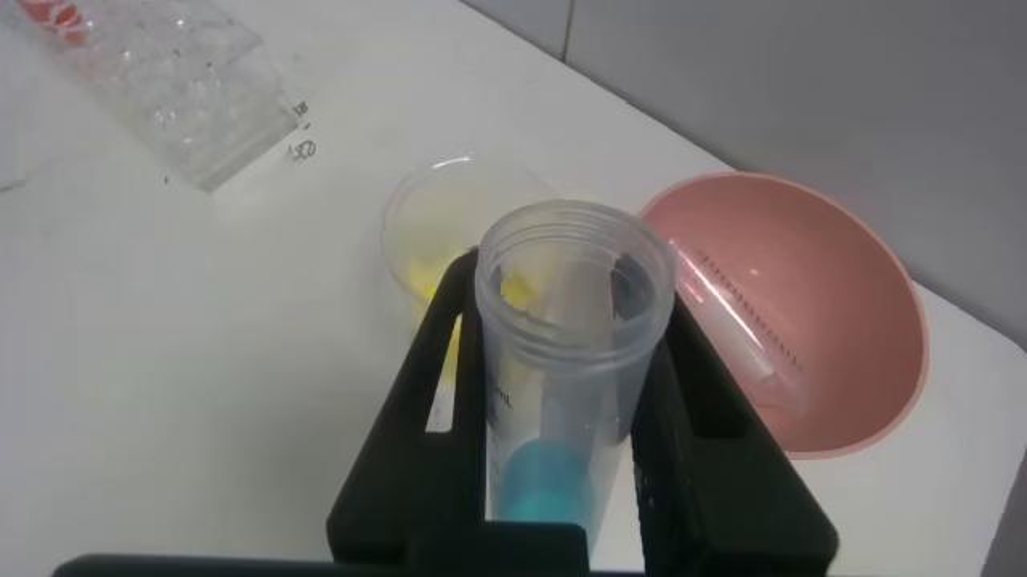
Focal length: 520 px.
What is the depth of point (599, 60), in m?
0.389
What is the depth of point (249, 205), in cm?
34.4
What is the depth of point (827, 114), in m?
0.308
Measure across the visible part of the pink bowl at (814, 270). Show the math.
Actual span ~ 14.6 cm
Edges: (732, 173), (886, 433)
Apparent span = sqrt((886 - 732)**2 + (433 - 173)**2) = 302 px
